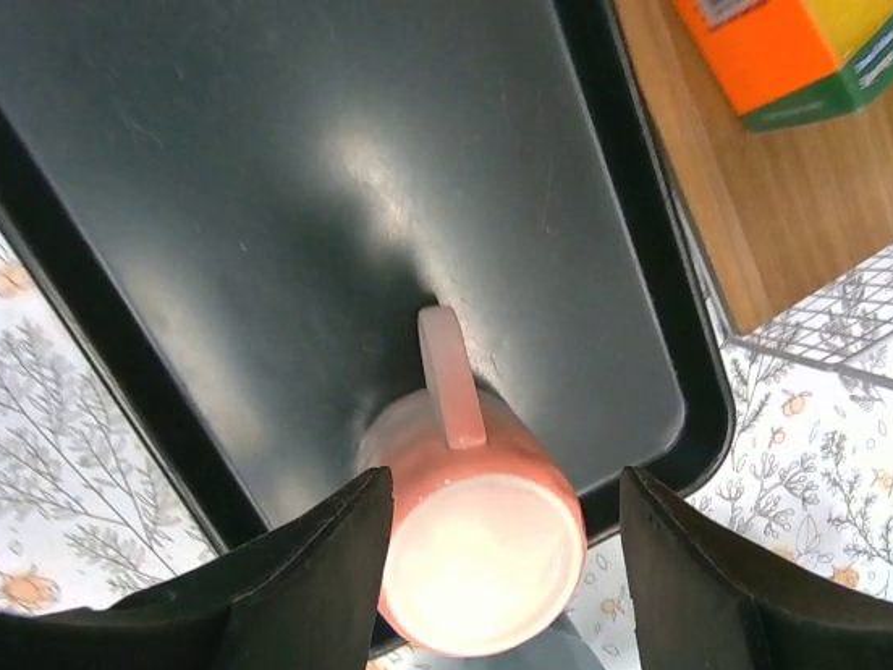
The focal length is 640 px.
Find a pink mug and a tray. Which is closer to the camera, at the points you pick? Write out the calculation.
Pink mug: pixel (486, 554), depth ~ 22.2 cm
Tray: pixel (241, 186), depth ~ 25.3 cm
Depths: 22.2 < 25.3
Answer: pink mug
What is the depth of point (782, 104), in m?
0.250
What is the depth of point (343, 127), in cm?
25.6
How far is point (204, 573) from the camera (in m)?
0.085
